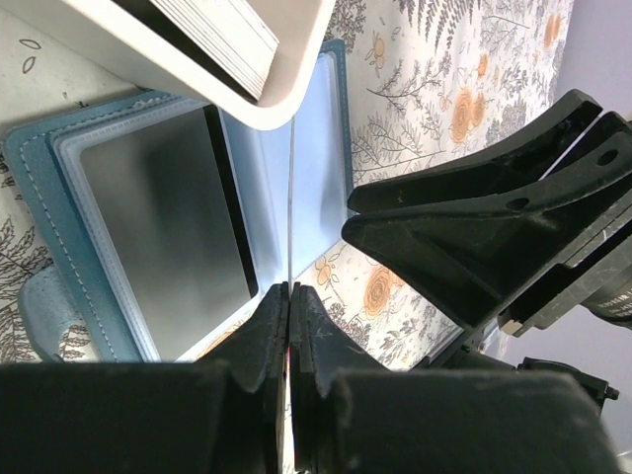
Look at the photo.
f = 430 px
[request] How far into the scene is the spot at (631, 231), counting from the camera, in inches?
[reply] 6.5 in
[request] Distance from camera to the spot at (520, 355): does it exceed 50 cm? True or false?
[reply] true
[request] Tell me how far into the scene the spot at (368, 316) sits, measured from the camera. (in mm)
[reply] 313 mm
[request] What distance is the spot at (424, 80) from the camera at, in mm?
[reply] 301 mm
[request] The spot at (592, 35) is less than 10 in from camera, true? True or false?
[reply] false
